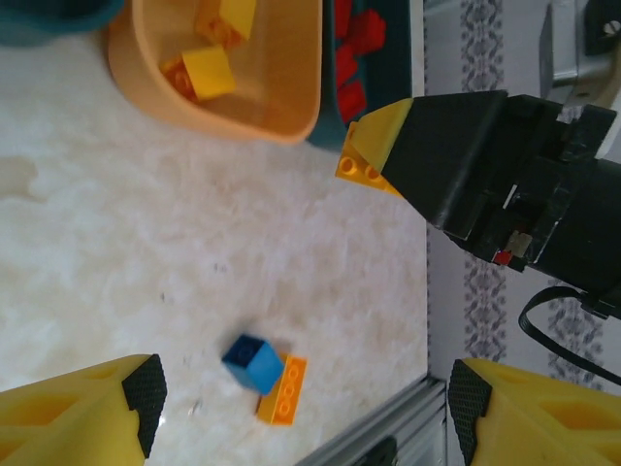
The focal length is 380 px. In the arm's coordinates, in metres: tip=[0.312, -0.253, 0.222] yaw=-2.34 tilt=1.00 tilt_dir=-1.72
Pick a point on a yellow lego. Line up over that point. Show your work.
Yellow lego: at (277, 407)
Spot straight below the gripper: (31, 303)
Gap right in the image ≈ 0.191 m
Gap up in the image ≈ -0.110 m
Image right, in the arm's axes = (cos(yaw), sin(yaw)) = (cos(-2.34), sin(-2.34)) = (-0.696, -0.718)
Image up, in the arm's axes = (-sin(yaw), cos(yaw)) = (0.718, -0.696)
Move = gap right * image right + gap up * image up = 0.191 * (-0.696, -0.718) + (-0.110) * (0.718, -0.696) = (-0.212, -0.061) m
Goal = tip + move = (0.312, -0.253) + (-0.212, -0.061) = (0.100, -0.314) m
Distance to move = sqrt((-0.212)^2 + (-0.061)^2) = 0.221 m
Lined up already (within 0.02 m)? 0.221 >= 0.02, so no
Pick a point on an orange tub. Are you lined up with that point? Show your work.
Orange tub: at (273, 106)
Spot straight below the gripper: (31, 303)
Gap right in the image ≈ 0.178 m
Gap up in the image ≈ 0.170 m
Image right, in the arm's axes = (cos(yaw), sin(yaw)) = (cos(-2.34), sin(-2.34)) = (-0.696, -0.718)
Image up, in the arm's axes = (-sin(yaw), cos(yaw)) = (0.718, -0.696)
Move = gap right * image right + gap up * image up = 0.178 * (-0.696, -0.718) + 0.170 * (0.718, -0.696) = (-0.002, -0.246) m
Goal = tip + move = (0.312, -0.253) + (-0.002, -0.246) = (0.310, -0.499) m
Distance to move = sqrt((-0.002)^2 + (-0.246)^2) = 0.246 m
Lined up (within 0.02 m)? 0.246 >= 0.02, so no
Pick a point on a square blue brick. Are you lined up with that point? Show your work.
Square blue brick: at (250, 359)
Spot straight below the gripper: (31, 303)
Gap right in the image ≈ 0.147 m
Gap up in the image ≈ -0.055 m
Image right, in the arm's axes = (cos(yaw), sin(yaw)) = (cos(-2.34), sin(-2.34)) = (-0.696, -0.718)
Image up, in the arm's axes = (-sin(yaw), cos(yaw)) = (0.718, -0.696)
Move = gap right * image right + gap up * image up = 0.147 * (-0.696, -0.718) + (-0.055) * (0.718, -0.696) = (-0.142, -0.067) m
Goal = tip + move = (0.312, -0.253) + (-0.142, -0.067) = (0.170, -0.320) m
Distance to move = sqrt((-0.142)^2 + (-0.067)^2) = 0.157 m
Lined up (within 0.02 m)? 0.157 >= 0.02, so no
